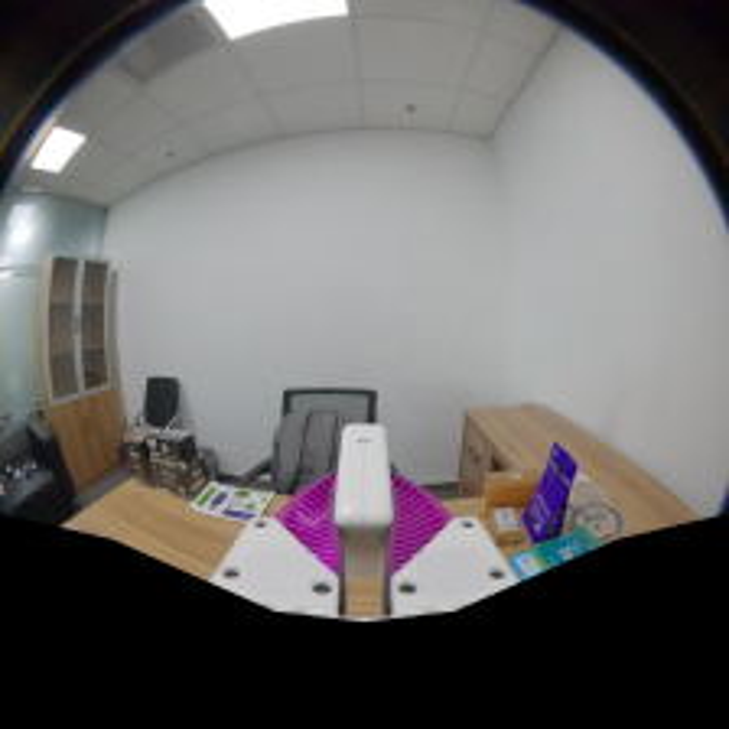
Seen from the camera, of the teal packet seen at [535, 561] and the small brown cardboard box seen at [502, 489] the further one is the small brown cardboard box.
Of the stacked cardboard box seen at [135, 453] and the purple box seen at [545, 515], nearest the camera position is the purple box.
